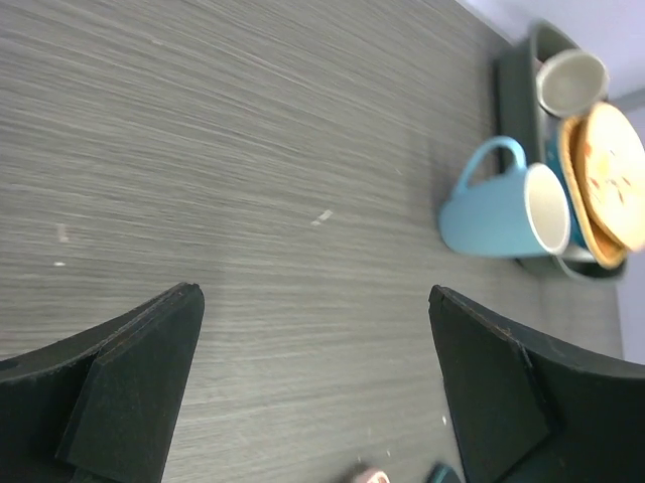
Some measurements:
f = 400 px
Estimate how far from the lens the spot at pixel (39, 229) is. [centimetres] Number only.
21.7
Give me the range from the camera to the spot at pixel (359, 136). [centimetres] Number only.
37.5
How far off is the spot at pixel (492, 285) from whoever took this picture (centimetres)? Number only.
47.7
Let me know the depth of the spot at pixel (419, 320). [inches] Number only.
15.4
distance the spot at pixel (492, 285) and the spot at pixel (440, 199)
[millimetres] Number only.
130
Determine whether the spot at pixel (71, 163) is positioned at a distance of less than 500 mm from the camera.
Yes
